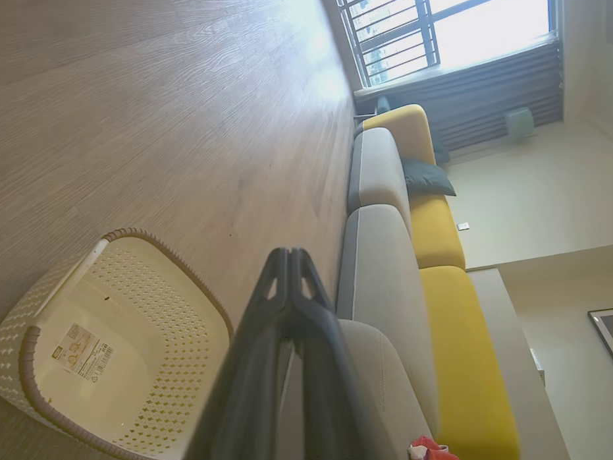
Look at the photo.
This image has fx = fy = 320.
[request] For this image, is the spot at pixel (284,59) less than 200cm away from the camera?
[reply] yes
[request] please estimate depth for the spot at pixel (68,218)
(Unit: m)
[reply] around 0.491m
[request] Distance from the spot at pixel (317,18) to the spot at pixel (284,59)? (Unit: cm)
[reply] around 141.8cm
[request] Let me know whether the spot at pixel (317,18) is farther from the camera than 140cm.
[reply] yes
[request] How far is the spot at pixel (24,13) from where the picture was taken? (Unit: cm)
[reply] around 48.1cm
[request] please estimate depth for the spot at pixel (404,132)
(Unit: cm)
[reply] around 302.7cm
